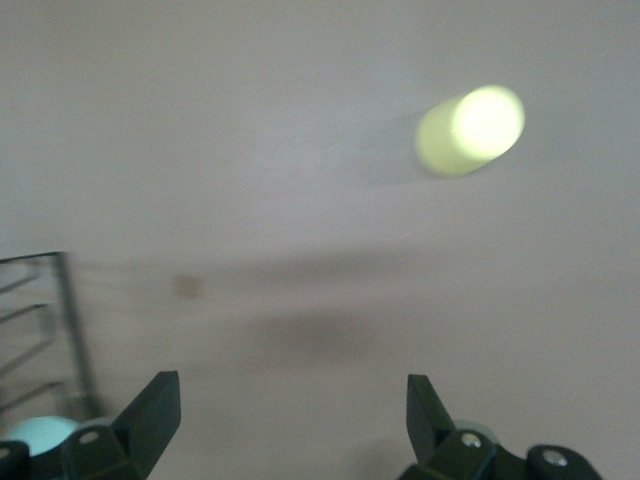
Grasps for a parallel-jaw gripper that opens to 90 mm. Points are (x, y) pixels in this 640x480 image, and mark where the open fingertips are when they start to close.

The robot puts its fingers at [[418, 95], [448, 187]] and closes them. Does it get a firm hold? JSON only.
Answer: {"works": false, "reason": "slips"}

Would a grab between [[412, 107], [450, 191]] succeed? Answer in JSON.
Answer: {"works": false, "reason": "slips"}

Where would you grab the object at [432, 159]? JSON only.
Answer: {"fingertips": [[448, 89], [485, 175]]}

